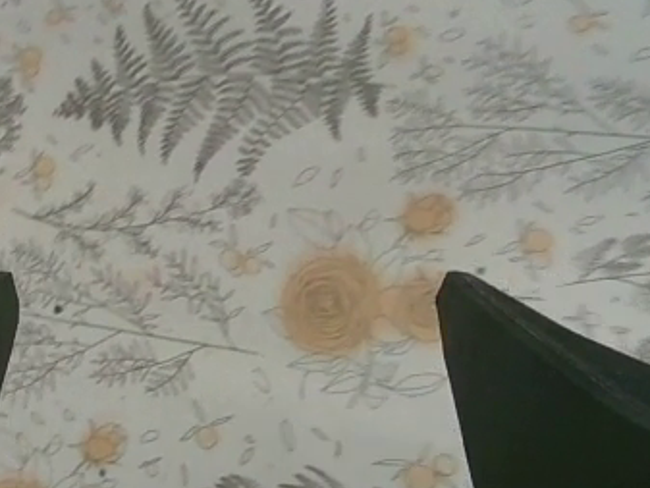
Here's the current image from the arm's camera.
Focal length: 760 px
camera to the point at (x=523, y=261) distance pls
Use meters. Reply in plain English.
Somewhere near 0.322 m.

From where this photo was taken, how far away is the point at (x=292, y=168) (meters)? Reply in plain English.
Roughly 0.340 m from the viewpoint.

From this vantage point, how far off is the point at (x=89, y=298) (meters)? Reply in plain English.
Looks like 0.340 m.

